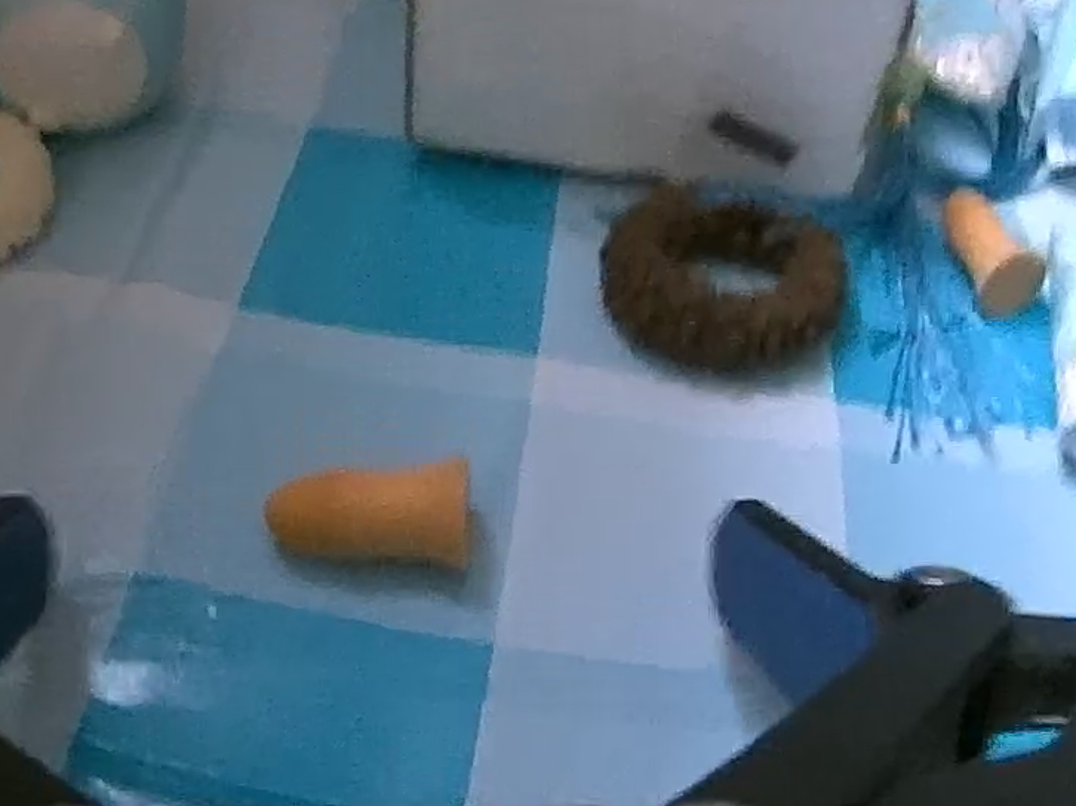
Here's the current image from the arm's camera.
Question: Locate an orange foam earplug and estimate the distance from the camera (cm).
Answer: x=371, y=514, 16.1 centimeters

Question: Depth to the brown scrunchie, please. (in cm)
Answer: 20.8 centimeters

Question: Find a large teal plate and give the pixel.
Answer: I can't spot any large teal plate.

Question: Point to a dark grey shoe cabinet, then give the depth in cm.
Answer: There isn't a dark grey shoe cabinet in this view.

